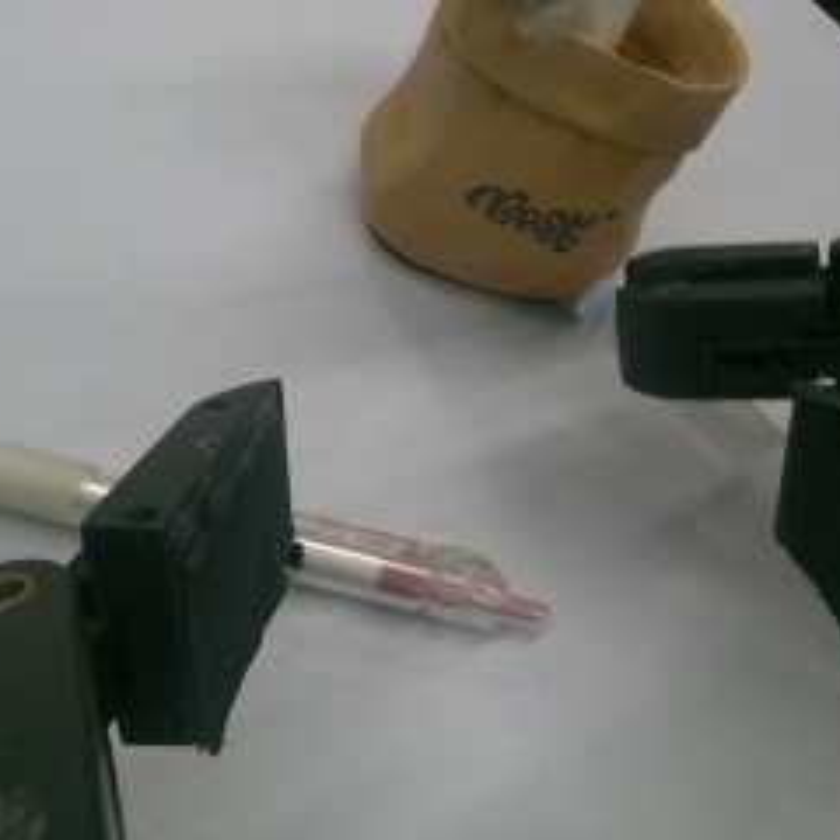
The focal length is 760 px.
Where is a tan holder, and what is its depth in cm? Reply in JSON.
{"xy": [526, 134], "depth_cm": 17.9}
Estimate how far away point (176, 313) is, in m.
0.18
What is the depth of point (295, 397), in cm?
17.9
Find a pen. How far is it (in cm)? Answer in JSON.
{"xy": [439, 582], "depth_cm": 15.7}
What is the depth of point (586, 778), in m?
0.15
